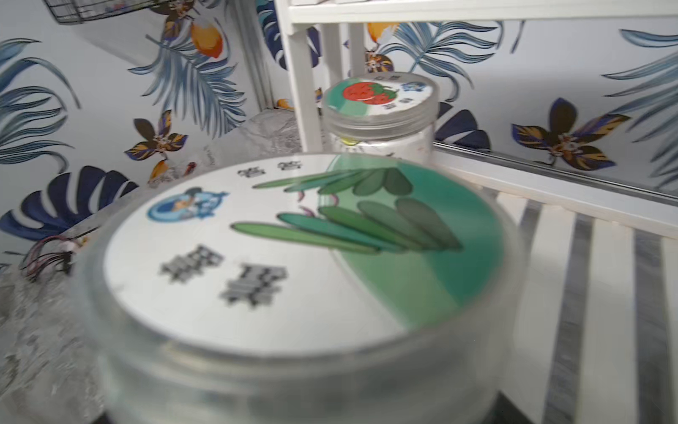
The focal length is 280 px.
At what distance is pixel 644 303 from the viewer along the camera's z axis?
0.178m

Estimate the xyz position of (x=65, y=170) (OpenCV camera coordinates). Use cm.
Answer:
(-51.1, -7.1, 48.2)

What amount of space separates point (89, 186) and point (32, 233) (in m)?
0.114

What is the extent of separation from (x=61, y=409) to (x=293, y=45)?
0.390m

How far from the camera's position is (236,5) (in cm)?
62.4

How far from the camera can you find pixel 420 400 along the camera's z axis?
56 millimetres

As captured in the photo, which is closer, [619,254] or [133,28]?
[619,254]

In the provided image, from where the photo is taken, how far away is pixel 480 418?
0.067 metres

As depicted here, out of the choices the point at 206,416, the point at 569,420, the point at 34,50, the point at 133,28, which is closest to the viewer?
the point at 206,416

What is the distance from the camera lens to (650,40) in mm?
362

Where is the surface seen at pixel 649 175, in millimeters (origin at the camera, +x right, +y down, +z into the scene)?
(437, -51, 439)

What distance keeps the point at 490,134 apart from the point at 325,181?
517mm

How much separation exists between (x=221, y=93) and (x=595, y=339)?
74.9 centimetres

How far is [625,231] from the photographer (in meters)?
0.211

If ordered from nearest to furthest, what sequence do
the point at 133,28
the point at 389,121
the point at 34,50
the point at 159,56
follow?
1. the point at 389,121
2. the point at 34,50
3. the point at 133,28
4. the point at 159,56

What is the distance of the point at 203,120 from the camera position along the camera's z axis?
662mm

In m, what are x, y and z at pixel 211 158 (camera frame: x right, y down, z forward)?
(-0.282, -0.110, 0.597)

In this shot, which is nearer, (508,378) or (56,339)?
(508,378)

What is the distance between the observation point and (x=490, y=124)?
0.515 meters

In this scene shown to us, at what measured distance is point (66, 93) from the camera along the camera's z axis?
1.467 feet

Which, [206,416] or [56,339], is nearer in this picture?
[206,416]

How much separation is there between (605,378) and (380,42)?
1.781 ft

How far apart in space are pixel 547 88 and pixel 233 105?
0.657m
